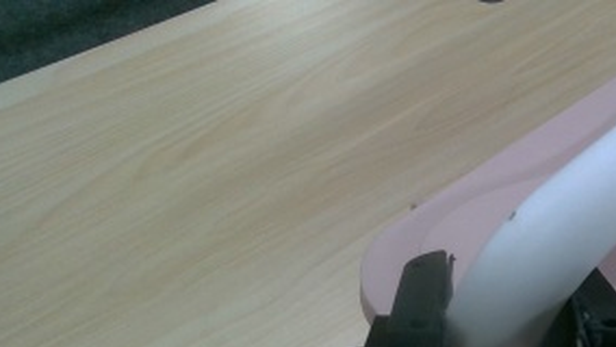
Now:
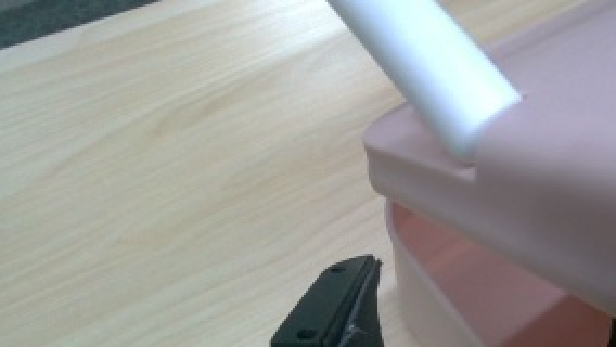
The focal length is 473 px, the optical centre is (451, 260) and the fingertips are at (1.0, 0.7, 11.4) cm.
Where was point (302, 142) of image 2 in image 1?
[289, 179]
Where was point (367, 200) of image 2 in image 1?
[357, 237]
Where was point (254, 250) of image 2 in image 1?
[245, 296]
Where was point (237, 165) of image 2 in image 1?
[223, 209]
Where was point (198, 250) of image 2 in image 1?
[188, 299]
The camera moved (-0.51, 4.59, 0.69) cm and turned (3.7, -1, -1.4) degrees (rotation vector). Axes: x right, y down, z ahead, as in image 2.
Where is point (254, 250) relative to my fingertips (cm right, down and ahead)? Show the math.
Match in image 1: (245, 296)
Lens distortion: small
Without the rotation = (245, 296) rotated by (-3.7, 1, 1.4) degrees = (252, 322)
Parallax in y = 322 − 250 = 72 px
Pixels from centre = 322 − 260 = 62 px
Depth = (focal length × move down − pixels from centre × move ahead) / parallax = (473 × 4.59 − 62 × 0.69) / 72 = (2171.07 − 42.78) / 72 = 2128.29 / 72 = 29.6 cm
Right of the camera = (x − centre x) × depth / focal length = (254 − 451) × 29.6 / 473 = -12.3 cm
Down from the camera = (y − centre y) × depth / focal length = (250 − 260) × 29.6 / 473 = -0.6 cm
Offset = (right, down, depth) − fingertips = (-12.3, -0.6, 29.6) − (1.0, 0.7, 11.4) = (-13.3, -1.3, 18.2) cm
Between the fingers? no
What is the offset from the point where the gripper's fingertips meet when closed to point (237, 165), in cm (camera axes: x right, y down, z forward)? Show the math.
Match in image 1: (223, 209)
Lens distortion: small
Without the rotation = (223, 209) rotated by (-3.7, 1, 1.4) degrees = (235, 235)
Parallax in y = 235 − 165 = 70 px
Pixels from centre = 235 − 260 = -25 px
Depth = (focal length × move down − pixels from centre × move ahead) / parallax = (473 × 4.59 − (-25) × 0.69) / 70 = (2171.07 − (-17.25)) / 70 = 2188.32 / 70 = 31.3 cm
Right of the camera = (x − centre x) × depth / focal length = (237 − 451) × 31.3 / 473 = -14.2 cm
Down from the camera = (y − centre y) × depth / focal length = (165 − 260) × 31.3 / 473 = -6.3 cm
Offset = (right, down, depth) − fingertips = (-14.2, -6.3, 31.3) − (1.0, 0.7, 11.4) = (-15.2, -7.0, 19.9) cm
Between the fingers? no
